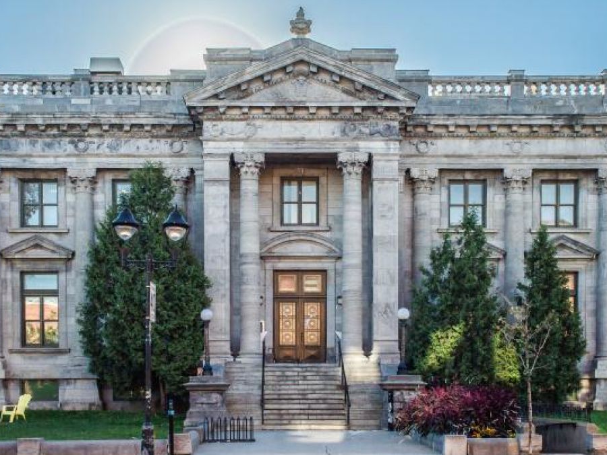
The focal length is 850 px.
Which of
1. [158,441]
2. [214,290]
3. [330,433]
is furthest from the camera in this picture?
[214,290]

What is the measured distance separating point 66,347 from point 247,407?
25.6 feet

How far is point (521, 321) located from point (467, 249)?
4.11m

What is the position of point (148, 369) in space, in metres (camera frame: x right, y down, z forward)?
(-2.86, 2.62, 15.62)

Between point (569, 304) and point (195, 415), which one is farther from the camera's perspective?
point (569, 304)

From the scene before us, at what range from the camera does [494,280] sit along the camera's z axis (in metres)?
30.1

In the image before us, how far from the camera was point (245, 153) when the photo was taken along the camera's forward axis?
2794cm

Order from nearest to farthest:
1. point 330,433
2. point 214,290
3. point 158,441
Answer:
1. point 158,441
2. point 330,433
3. point 214,290

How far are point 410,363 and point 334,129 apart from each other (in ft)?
26.4

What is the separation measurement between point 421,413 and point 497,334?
6.75 m

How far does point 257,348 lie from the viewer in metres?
27.7

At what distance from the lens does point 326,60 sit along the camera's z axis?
27311mm

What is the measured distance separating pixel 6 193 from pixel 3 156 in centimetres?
134

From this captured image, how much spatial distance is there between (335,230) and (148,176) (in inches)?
269

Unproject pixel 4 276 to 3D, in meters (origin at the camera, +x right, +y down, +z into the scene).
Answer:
(-10.49, 1.70, 29.66)

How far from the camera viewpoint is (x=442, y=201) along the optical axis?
3058cm

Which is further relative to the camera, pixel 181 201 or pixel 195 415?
pixel 181 201

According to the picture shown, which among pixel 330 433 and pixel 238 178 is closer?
pixel 330 433

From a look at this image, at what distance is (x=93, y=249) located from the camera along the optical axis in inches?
1079

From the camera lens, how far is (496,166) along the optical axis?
98.5 ft

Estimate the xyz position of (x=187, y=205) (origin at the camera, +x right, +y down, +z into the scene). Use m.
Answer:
(-4.10, -0.79, 30.08)

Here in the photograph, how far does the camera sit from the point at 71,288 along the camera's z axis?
29.7 metres

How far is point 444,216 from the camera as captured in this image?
101ft
